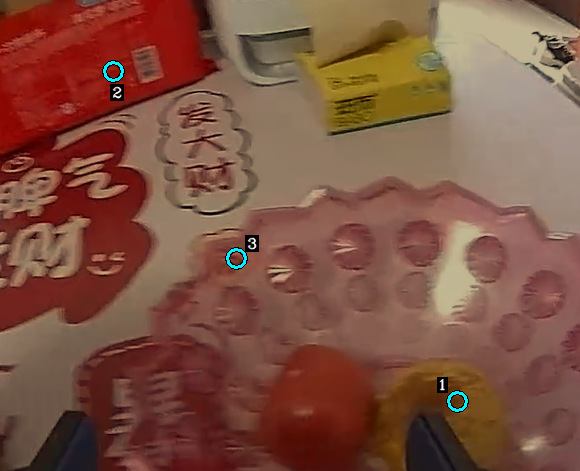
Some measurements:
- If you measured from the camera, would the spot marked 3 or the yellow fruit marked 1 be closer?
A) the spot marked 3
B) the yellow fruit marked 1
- B)
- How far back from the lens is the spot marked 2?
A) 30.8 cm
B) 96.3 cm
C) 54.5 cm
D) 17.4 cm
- C)
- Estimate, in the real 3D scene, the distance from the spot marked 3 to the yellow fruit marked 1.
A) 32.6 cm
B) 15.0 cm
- B)
